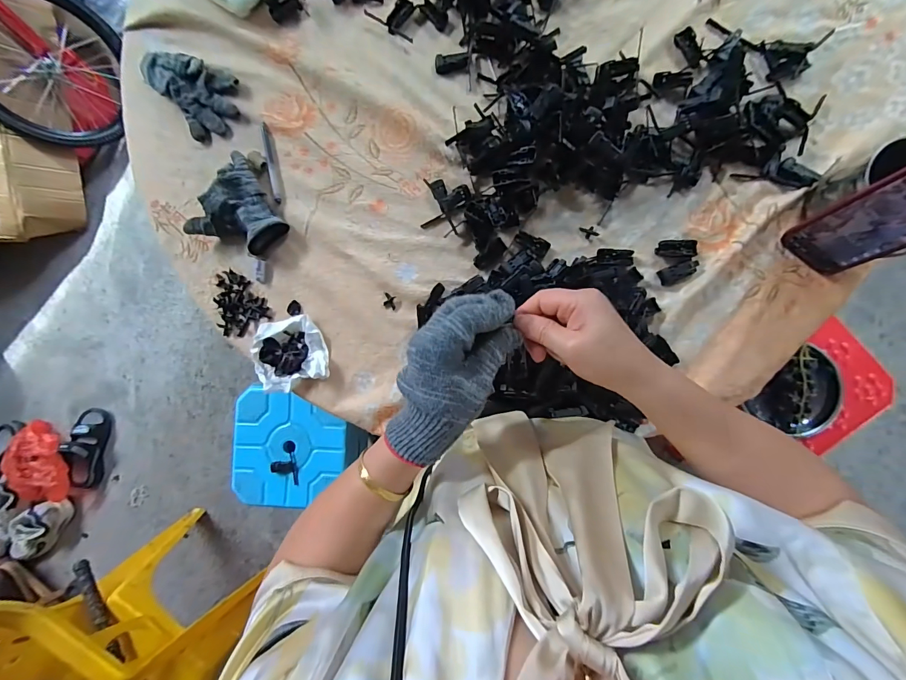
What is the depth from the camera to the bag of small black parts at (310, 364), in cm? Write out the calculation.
Edges: (253, 364), (326, 344)
Physical size across the view: about 10.5 cm
Size in the image = sqrt((326 - 253)^2 + (364 - 344)^2) = 76 px
Focal length: about 390 px
Depth = focal length * physical size / size in the image = 390 * 10.5 / 76 = 53.9 cm
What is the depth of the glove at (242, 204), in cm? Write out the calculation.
Edges: (244, 154), (186, 233)
Physical size across the view: about 13.7 cm
Size in the image = sqrt((244 - 186)^2 + (233 - 154)^2) = 98 px
Depth = focal length * physical size / size in the image = 390 * 13.7 / 98 = 54.5 cm
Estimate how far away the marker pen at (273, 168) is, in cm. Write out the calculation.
Edges: (266, 123), (279, 204)
Physical size across the view: about 11.9 cm
Size in the image = sqrt((279 - 266)^2 + (204 - 123)^2) = 82 px
Depth = focal length * physical size / size in the image = 390 * 11.9 / 82 = 56.6 cm
